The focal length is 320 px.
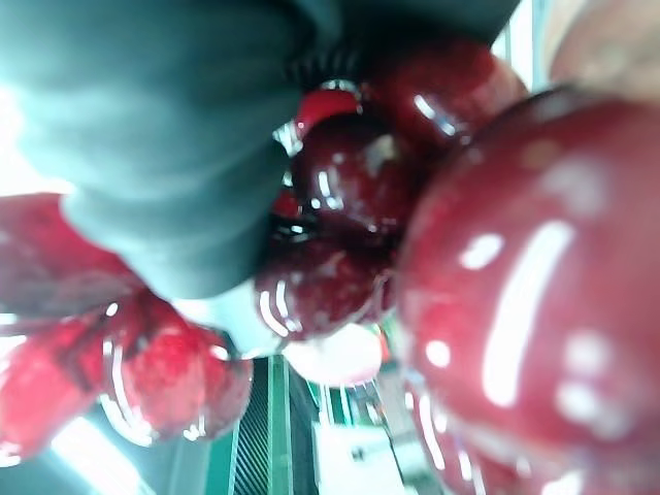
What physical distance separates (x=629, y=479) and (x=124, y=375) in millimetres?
111

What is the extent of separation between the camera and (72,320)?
90mm

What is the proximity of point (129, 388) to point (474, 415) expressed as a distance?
0.082 m

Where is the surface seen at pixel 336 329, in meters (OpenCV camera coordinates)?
(0.005, 0.015, 0.073)

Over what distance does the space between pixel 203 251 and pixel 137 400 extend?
0.049 meters

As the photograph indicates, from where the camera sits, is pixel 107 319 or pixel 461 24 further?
pixel 107 319

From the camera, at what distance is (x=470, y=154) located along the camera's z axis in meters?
0.057

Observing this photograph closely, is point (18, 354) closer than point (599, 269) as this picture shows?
No

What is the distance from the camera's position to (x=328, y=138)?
6.6 cm

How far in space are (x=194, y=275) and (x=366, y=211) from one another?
0.039 m

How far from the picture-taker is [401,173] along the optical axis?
65 millimetres

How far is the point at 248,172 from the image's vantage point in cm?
6.2

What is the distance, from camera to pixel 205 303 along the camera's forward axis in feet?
0.260

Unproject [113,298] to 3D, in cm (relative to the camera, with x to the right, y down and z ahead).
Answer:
(-5.3, 0.9, 8.6)

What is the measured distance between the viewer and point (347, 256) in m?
0.070

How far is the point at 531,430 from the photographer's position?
0.057 meters
